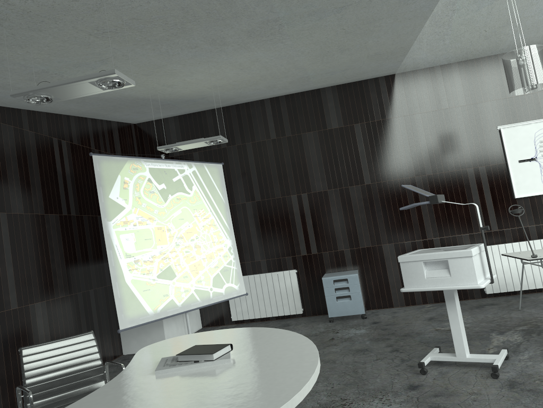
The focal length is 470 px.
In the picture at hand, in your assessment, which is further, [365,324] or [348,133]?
[348,133]

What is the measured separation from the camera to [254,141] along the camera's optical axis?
23.1 feet

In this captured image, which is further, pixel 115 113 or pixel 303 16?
pixel 115 113

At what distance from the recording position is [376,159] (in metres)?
6.67

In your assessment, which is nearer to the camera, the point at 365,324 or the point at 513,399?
the point at 513,399

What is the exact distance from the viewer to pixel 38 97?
253 centimetres

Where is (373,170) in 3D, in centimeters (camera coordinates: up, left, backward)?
(47, -144, -667)

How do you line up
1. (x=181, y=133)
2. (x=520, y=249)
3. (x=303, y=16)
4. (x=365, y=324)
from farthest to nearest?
1. (x=181, y=133)
2. (x=520, y=249)
3. (x=365, y=324)
4. (x=303, y=16)

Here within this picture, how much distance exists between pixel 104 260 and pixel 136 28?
3.58 metres

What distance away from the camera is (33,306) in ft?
14.8

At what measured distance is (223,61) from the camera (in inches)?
169

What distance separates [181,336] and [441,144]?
16.7ft

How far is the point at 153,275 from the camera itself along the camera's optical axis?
5.09 m

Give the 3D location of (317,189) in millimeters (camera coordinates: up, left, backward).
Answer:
(211, -664, -6804)

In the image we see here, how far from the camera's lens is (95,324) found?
5.45 m

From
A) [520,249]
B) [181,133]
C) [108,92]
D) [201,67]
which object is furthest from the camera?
[181,133]

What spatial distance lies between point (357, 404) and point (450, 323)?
1023 mm

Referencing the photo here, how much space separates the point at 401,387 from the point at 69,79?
3.00 metres

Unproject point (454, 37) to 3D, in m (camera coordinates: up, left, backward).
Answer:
(2.15, -2.37, -6.11)

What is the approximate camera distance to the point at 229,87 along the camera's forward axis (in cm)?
565

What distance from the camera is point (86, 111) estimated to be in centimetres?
564

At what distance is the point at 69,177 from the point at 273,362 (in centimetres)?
442

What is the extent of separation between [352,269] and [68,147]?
4046 mm
